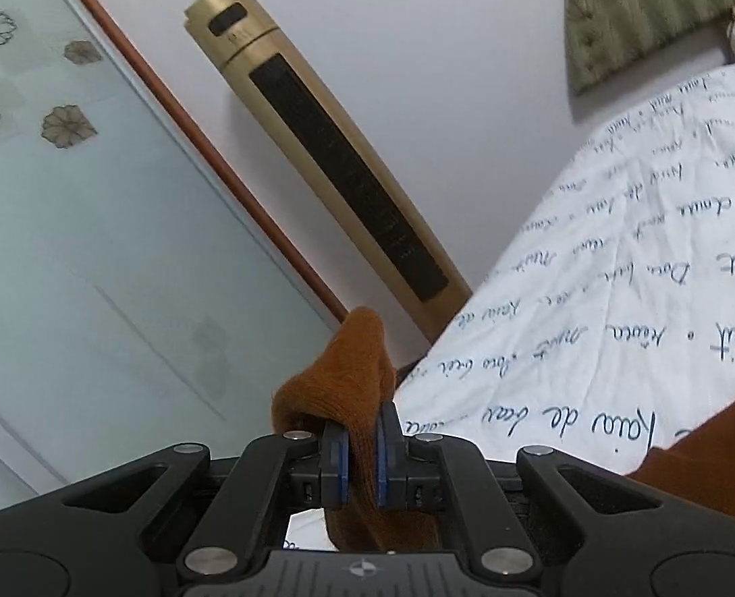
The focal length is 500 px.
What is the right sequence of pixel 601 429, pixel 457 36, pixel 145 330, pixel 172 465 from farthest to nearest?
pixel 457 36
pixel 145 330
pixel 601 429
pixel 172 465

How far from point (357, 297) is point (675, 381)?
1.04 m

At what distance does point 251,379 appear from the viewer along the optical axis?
2.906 feet

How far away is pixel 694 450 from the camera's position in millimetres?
194

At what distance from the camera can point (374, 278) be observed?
1.22 metres

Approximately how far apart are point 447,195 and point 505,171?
0.458 ft

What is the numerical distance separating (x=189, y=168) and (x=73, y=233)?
0.40m

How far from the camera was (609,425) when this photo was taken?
0.805 feet

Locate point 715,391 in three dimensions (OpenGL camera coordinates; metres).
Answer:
(0.183, -0.049, -0.216)

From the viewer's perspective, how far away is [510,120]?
984mm

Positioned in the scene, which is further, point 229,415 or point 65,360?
point 229,415

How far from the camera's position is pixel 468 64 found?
937 mm

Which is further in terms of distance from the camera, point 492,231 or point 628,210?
point 492,231

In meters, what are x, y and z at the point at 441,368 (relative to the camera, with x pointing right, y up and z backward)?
(0.062, -0.059, -0.419)

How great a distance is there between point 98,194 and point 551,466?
2.790ft

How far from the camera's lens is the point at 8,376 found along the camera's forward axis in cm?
48.5

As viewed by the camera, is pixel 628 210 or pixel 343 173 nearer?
pixel 628 210

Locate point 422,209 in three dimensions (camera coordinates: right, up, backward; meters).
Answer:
(0.123, 0.200, -1.114)

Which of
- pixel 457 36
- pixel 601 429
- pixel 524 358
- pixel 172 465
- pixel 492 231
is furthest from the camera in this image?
pixel 492 231

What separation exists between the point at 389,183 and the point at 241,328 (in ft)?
1.26

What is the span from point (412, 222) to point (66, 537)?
86.3 centimetres

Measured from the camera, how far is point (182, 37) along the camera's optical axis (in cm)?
96.5

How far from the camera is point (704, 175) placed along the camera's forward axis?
34.3cm
